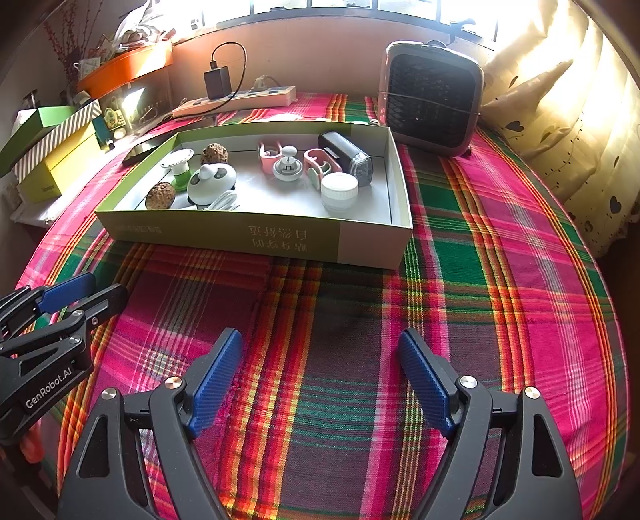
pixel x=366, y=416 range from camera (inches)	3.9
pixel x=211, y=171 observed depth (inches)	7.1
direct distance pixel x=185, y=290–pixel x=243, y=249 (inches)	1.8
